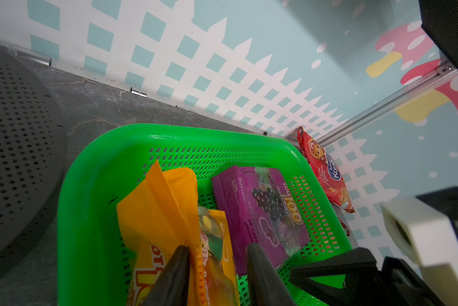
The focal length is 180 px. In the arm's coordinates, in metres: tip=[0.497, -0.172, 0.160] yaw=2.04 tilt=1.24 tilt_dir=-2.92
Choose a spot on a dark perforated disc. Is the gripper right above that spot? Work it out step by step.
Dark perforated disc: at (12, 134)
Spot straight below the gripper: (159, 276)
Offset right in the picture ≈ -0.129 m
Offset up in the picture ≈ 0.072 m
Picture right, in the arm's axes = (cos(yaw), sin(yaw)) = (cos(2.04), sin(2.04)) = (-0.452, 0.892)
Picture up, in the arm's axes = (-sin(yaw), cos(yaw)) = (-0.892, -0.452)
Move = offset right · picture right + offset up · picture up = -0.129 · (-0.452, 0.892) + 0.072 · (-0.892, -0.452) = (-0.006, -0.148) m
Goal = tip + move = (0.497, -0.172) + (-0.006, -0.148) = (0.491, -0.320) m
Distance to move = √((-0.006)² + (-0.148)²) = 0.148 m
Lined up (within 0.02 m)? 0.148 ≥ 0.02, so no
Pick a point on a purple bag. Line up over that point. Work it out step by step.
Purple bag: at (253, 194)
Spot straight below the gripper: (159, 276)
Offset right in the picture ≈ 0.121 m
Offset up in the picture ≈ 0.104 m
Picture right, in the arm's axes = (cos(yaw), sin(yaw)) = (cos(2.04), sin(2.04)) = (-0.452, 0.892)
Picture up, in the arm's axes = (-sin(yaw), cos(yaw)) = (-0.892, -0.452)
Move = offset right · picture right + offset up · picture up = 0.121 · (-0.452, 0.892) + 0.104 · (-0.892, -0.452) = (-0.147, 0.061) m
Goal = tip + move = (0.497, -0.172) + (-0.147, 0.061) = (0.350, -0.111) m
Distance to move = √((-0.147)² + 0.061²) = 0.159 m
Lined up already (within 0.02 m)? 0.159 ≥ 0.02, so no
